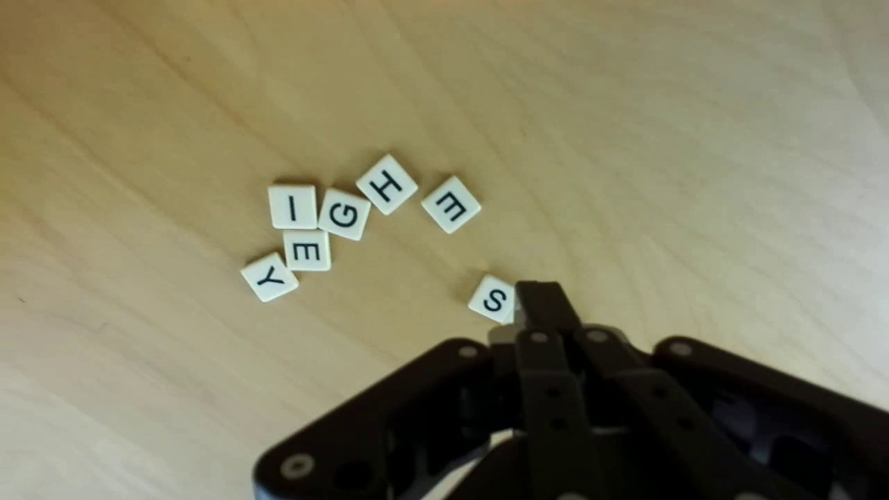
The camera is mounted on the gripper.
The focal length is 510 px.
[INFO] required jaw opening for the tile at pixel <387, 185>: 0.7 inches
